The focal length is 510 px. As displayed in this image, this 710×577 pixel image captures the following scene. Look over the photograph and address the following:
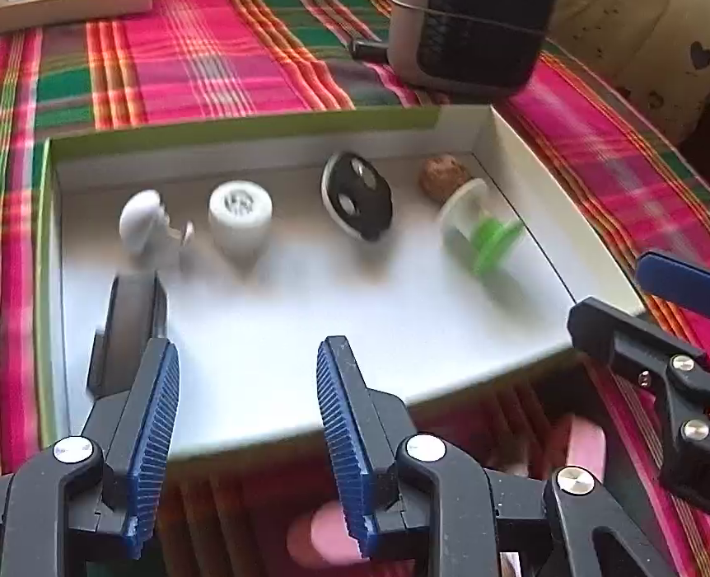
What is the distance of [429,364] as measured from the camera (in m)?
0.21

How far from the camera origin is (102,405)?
0.09 meters

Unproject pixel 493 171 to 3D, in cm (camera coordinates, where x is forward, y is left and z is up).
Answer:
(29.0, -8.4, 6.6)

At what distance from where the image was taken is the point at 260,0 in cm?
39.4

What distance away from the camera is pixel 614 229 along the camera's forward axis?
0.30m

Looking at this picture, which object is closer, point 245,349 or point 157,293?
point 157,293

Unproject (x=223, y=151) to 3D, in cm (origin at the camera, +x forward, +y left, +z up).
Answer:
(22.9, 6.1, 6.5)

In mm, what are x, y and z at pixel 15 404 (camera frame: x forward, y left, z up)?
(151, 119, -46)

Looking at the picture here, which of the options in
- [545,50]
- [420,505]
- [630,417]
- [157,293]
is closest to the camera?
[420,505]

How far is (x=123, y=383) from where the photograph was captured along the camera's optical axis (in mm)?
141

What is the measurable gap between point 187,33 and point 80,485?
0.35m

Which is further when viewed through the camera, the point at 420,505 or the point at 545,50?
the point at 545,50

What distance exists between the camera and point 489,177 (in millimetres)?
292

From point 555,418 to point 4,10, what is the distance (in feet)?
1.46

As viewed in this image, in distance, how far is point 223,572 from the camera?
14.3 cm

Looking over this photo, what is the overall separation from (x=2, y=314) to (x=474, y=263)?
21.6cm

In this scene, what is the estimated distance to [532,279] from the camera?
0.826 ft

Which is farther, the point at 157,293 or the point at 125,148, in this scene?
the point at 125,148

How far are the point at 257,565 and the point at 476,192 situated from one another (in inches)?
7.14

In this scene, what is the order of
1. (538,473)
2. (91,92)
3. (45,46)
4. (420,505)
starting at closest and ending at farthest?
(420,505)
(538,473)
(91,92)
(45,46)

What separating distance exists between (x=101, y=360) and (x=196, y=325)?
50 millimetres

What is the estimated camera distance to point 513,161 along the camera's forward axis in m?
0.27
